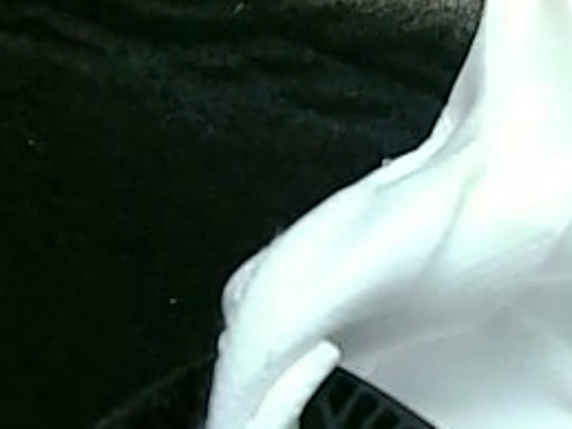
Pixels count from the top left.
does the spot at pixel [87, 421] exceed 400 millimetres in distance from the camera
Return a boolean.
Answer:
false
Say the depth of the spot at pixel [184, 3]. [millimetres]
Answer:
around 186 millimetres
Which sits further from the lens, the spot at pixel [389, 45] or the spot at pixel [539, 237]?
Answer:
the spot at pixel [389, 45]
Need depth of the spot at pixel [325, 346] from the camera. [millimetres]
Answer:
around 128 millimetres
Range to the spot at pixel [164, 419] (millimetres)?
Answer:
around 117 millimetres
